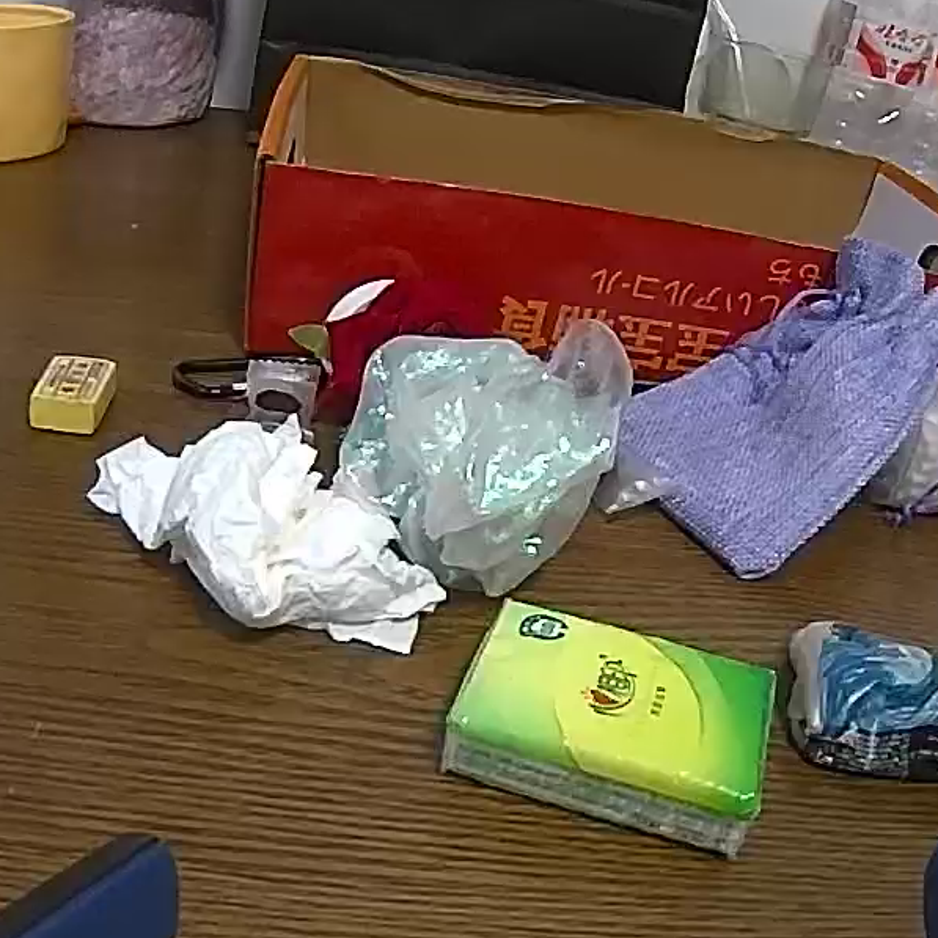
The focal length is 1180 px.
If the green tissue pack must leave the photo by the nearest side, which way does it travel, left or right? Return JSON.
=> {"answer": "right"}
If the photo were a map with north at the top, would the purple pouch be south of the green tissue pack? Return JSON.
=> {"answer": "no"}
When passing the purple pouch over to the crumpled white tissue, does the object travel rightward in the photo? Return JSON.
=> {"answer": "no"}
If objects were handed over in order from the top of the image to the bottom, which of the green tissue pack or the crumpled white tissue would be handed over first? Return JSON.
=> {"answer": "the crumpled white tissue"}
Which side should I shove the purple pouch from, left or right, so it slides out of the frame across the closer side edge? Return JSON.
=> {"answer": "left"}
